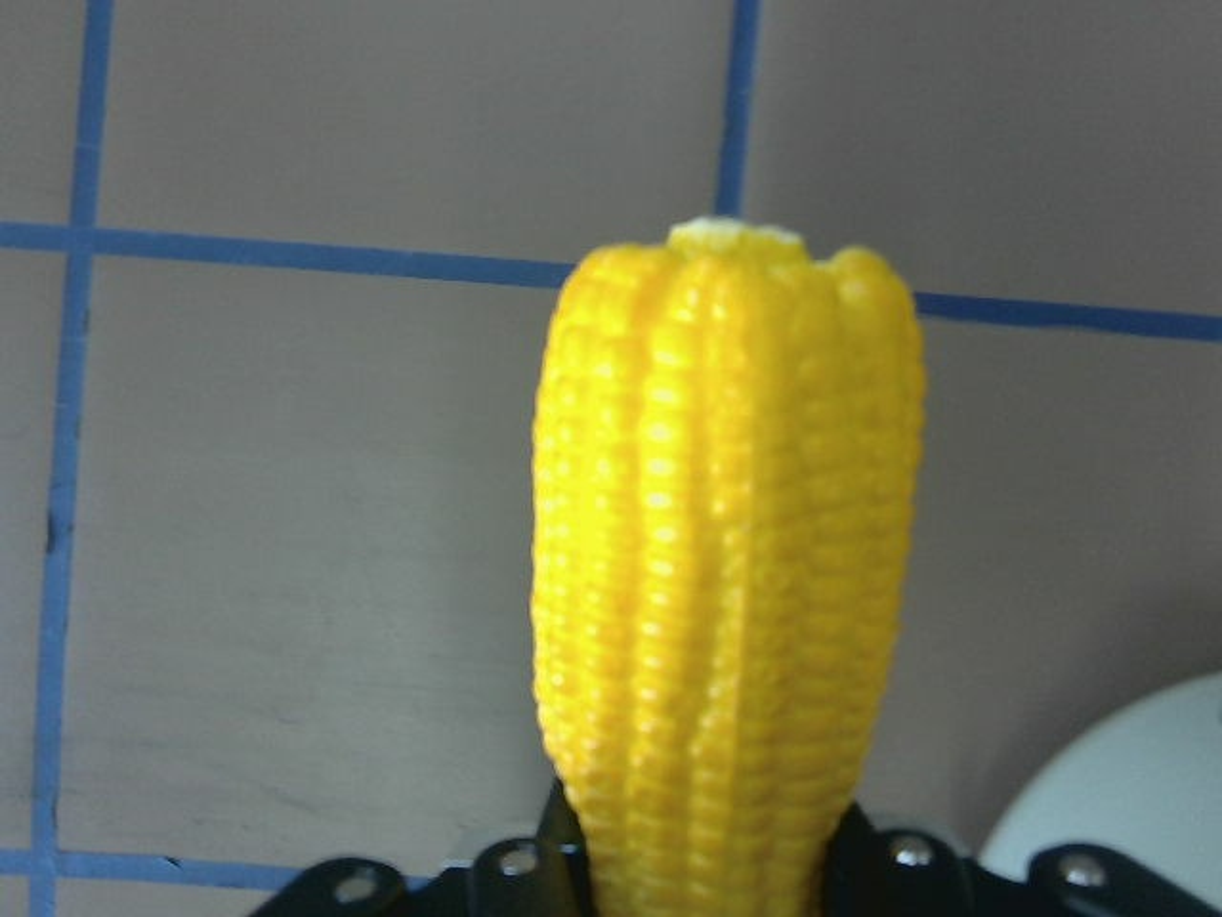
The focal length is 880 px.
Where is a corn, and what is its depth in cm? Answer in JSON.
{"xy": [732, 386], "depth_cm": 9.6}
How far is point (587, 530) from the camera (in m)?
0.105
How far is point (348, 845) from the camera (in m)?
0.339
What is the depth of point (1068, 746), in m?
0.338
